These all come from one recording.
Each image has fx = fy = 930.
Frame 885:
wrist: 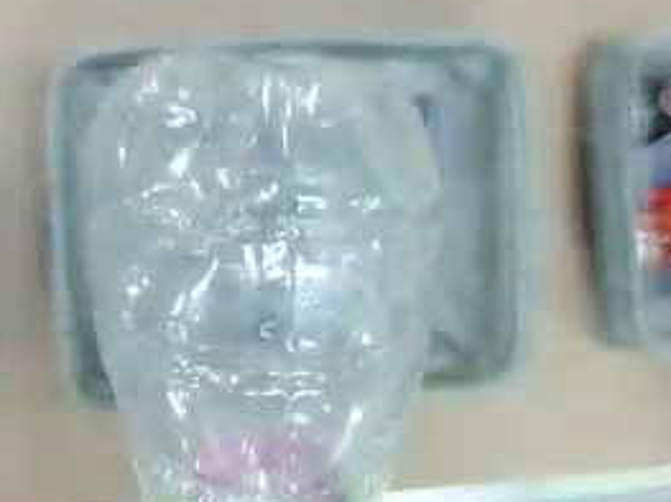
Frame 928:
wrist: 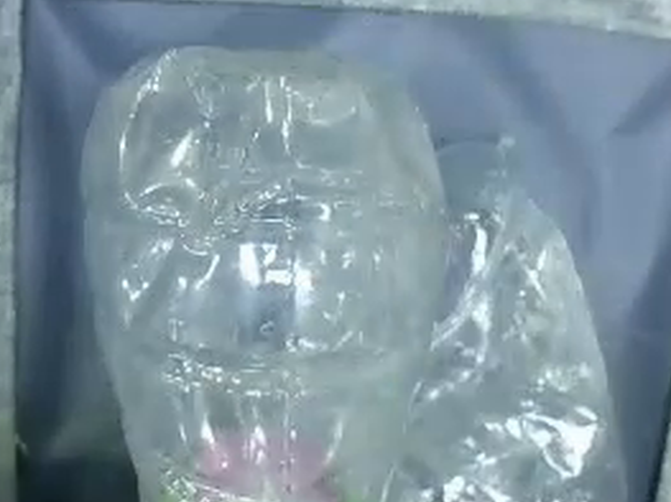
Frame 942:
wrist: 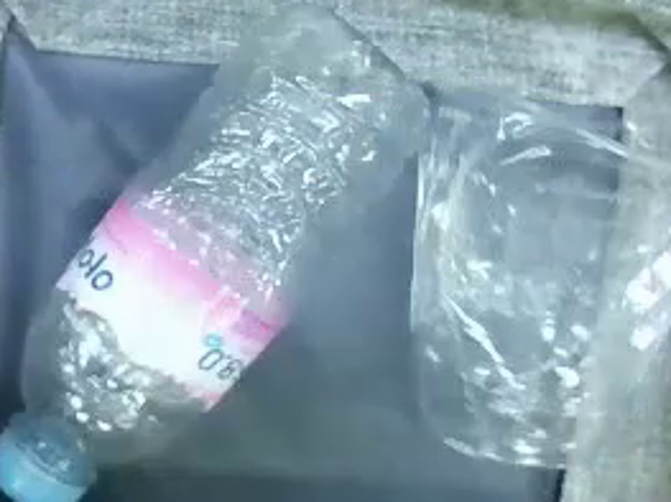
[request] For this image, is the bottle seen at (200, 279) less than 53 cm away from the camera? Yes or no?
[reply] Yes
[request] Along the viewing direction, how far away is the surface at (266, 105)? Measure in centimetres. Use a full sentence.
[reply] The distance from the camera to the surface at (266, 105) comes out to 26.4 cm.
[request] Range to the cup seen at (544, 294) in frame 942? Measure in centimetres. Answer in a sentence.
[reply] The cup seen at (544, 294) in frame 942 appears at a camera distance of 30.7 cm.
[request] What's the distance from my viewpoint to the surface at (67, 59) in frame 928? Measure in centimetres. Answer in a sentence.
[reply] The camera sees the surface at (67, 59) in frame 928 at a depth of 24.5 cm.
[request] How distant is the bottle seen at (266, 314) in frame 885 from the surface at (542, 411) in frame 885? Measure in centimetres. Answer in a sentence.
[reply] The distance from the surface at (542, 411) in frame 885 to the bottle seen at (266, 314) in frame 885 is 59.1 cm.
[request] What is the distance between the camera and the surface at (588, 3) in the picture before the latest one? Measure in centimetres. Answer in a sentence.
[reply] The camera sees the surface at (588, 3) in the picture before the latest one at a depth of 26.0 cm.
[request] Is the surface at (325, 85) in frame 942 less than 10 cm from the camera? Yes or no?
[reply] No
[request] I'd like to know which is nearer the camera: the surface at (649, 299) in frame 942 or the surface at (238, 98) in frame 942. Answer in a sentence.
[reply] The surface at (649, 299) in frame 942 and the surface at (238, 98) in frame 942 differ in depth, and the closer of them is the surface at (238, 98) in frame 942.
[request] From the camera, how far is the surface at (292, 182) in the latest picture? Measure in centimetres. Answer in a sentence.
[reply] The z-distance from the camera to the surface at (292, 182) in the latest picture is 26.0 cm.
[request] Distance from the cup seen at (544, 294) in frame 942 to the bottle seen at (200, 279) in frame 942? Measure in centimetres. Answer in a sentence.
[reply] The distance of the bottle seen at (200, 279) in frame 942 from the cup seen at (544, 294) in frame 942 is about 12.3 cm.
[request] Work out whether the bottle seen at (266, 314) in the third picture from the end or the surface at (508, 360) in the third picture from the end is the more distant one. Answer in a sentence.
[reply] Measured from the camera, the farther of the bottle seen at (266, 314) in the third picture from the end and the surface at (508, 360) in the third picture from the end is the surface at (508, 360) in the third picture from the end.
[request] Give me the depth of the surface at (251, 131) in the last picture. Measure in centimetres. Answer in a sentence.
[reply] In camera coordinates, the surface at (251, 131) in the last picture has a depth of 26.1 cm.
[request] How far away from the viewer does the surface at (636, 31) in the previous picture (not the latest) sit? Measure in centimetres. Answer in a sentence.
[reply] Looking through the camera, the surface at (636, 31) in the previous picture (not the latest) is about 26.5 cm away.
